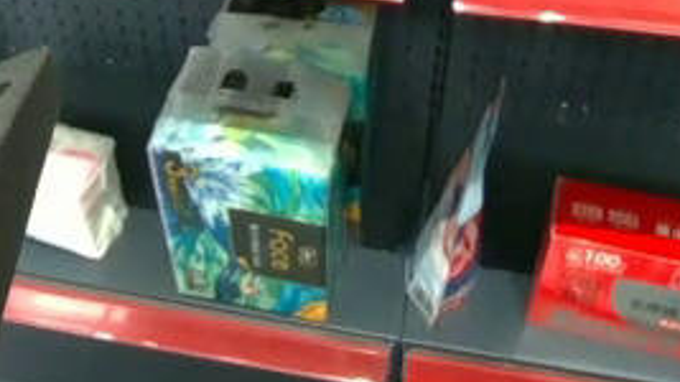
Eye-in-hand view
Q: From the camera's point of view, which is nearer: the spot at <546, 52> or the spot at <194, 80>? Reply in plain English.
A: the spot at <194, 80>
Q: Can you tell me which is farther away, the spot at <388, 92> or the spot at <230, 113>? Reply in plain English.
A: I'd go with the spot at <388, 92>.
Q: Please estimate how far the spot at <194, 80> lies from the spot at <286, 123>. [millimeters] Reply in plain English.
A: Straight line: 83 millimetres.
